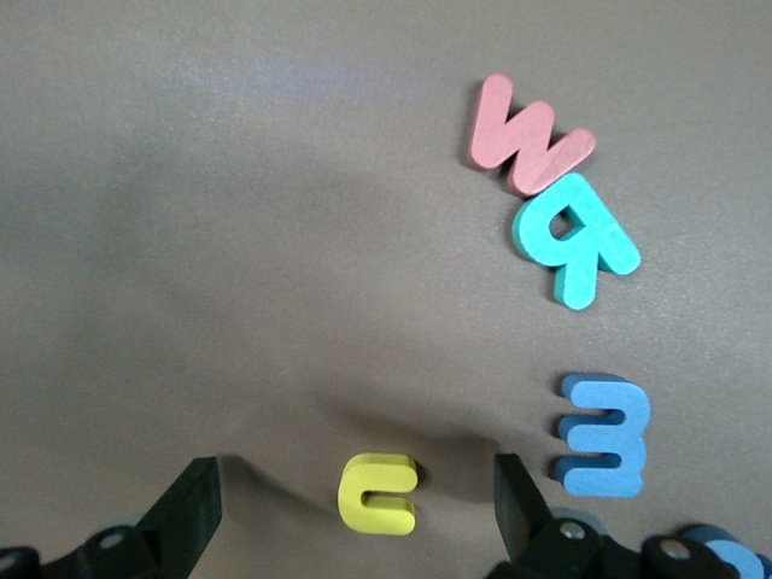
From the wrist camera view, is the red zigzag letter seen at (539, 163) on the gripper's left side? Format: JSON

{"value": false}

